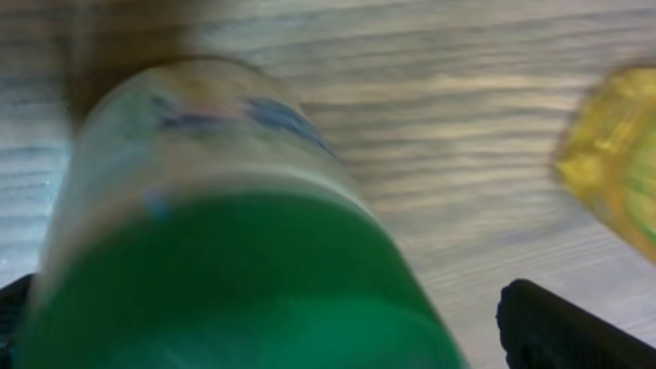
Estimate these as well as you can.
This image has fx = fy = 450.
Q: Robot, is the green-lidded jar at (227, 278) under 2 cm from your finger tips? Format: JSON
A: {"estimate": false}
